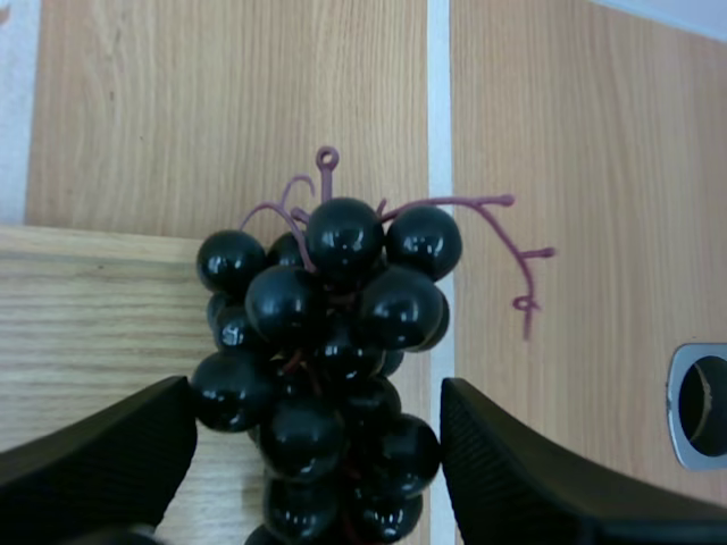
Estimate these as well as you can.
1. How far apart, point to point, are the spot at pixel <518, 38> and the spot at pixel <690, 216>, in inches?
roughly 5.6 inches
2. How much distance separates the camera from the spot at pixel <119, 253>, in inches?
roughly 5.3 inches
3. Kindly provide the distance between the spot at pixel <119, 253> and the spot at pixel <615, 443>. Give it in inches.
roughly 9.3 inches
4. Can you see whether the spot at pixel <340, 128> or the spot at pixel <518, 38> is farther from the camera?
the spot at pixel <518, 38>
